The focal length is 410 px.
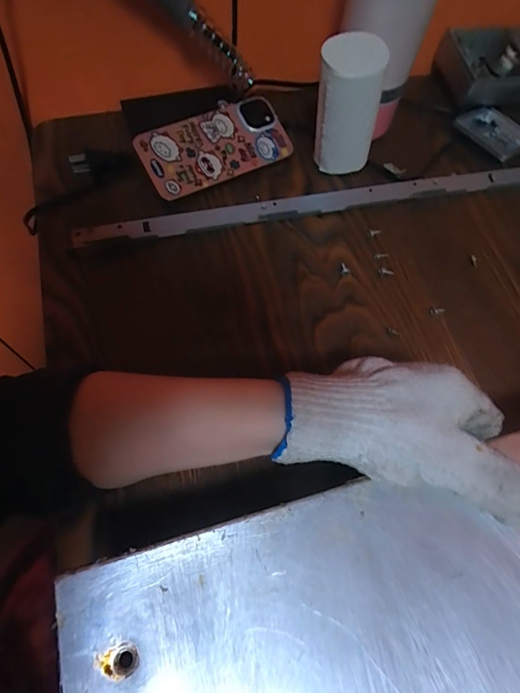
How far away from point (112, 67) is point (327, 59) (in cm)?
17.5

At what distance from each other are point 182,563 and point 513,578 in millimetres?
166

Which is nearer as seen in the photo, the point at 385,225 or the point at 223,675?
the point at 223,675

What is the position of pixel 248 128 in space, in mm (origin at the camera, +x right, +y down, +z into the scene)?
(-11, -211, 393)

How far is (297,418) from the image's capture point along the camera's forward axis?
0.205 m

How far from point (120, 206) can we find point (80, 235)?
0.143 ft

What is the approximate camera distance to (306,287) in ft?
1.157

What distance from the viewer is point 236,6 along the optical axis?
14.01 inches

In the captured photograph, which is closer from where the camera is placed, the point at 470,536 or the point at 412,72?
the point at 470,536

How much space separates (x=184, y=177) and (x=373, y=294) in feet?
0.670

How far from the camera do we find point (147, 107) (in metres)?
0.435

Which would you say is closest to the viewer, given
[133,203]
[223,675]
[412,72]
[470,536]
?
[223,675]

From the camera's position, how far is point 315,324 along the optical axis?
340mm

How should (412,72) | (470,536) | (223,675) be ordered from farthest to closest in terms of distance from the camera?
(412,72) → (470,536) → (223,675)

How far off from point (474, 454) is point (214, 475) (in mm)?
159

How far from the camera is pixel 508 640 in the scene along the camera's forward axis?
19.1 centimetres

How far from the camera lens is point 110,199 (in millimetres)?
370

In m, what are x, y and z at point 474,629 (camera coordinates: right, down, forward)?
(0.102, 0.134, 0.193)

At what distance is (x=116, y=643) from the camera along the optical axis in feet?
0.613

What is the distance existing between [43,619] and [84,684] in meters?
0.247

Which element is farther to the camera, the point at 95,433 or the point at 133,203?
the point at 133,203

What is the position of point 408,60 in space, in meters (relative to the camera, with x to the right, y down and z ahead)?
(0.126, -0.243, 0.346)

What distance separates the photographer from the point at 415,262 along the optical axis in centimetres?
36.4
